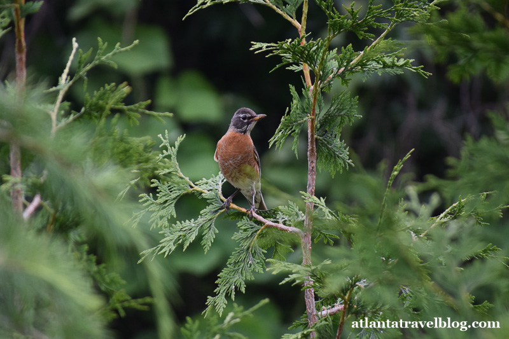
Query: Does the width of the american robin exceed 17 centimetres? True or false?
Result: False.
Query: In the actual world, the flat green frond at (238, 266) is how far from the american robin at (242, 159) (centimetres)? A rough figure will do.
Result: 41 centimetres.
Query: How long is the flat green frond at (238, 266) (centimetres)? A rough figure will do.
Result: 15 centimetres.
